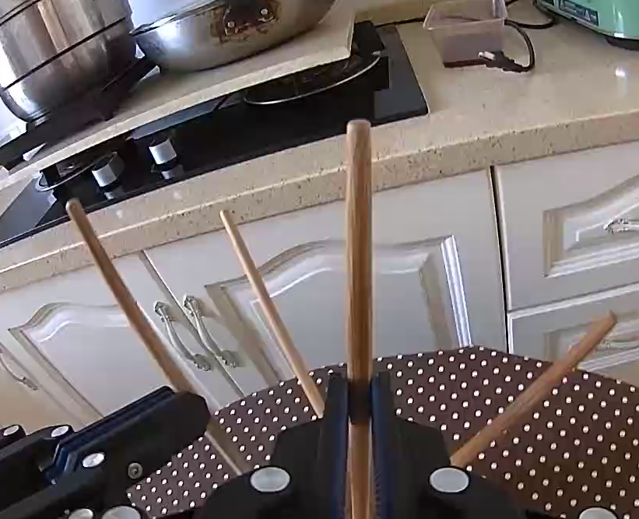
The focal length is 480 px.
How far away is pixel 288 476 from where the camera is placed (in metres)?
0.075

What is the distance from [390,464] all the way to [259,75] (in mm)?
513

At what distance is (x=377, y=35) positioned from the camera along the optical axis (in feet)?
2.385

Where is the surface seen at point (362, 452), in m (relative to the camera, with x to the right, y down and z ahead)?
(0.010, 0.046, 0.108)

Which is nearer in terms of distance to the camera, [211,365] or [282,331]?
[282,331]

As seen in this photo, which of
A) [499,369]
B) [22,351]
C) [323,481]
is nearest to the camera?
[323,481]

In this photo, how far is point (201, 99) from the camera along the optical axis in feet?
1.780

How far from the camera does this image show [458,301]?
55.9cm

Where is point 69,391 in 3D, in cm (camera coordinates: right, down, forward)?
(-45.5, 23.4, 76.0)

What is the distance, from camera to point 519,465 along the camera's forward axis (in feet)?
0.867

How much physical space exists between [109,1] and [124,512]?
0.758 meters

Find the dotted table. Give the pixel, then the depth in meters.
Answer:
(629, 472), 0.229 meters

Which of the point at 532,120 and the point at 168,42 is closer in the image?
the point at 532,120

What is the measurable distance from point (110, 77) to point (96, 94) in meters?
0.065

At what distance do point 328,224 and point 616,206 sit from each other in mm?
318

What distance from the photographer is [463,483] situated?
7.3 cm

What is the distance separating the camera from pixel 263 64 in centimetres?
53.3

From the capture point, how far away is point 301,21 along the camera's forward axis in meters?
0.553
